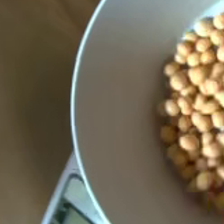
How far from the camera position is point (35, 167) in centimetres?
29.3

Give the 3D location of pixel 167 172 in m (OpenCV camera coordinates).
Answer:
(0.023, 0.024, 0.182)

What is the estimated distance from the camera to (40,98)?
0.951ft

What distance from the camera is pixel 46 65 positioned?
0.29m

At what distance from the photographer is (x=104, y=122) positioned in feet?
0.56

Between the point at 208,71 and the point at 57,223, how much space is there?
5.22 inches

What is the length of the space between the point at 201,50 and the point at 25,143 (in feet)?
0.51

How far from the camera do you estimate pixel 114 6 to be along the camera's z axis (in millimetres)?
159

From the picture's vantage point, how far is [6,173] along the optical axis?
0.31m

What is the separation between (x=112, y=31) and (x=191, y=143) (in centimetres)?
5.3

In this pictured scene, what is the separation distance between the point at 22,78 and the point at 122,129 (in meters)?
0.14

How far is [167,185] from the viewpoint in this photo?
0.18 m

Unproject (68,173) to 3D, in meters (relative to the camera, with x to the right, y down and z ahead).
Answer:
(-0.022, 0.033, 0.251)

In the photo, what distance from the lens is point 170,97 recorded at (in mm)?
186
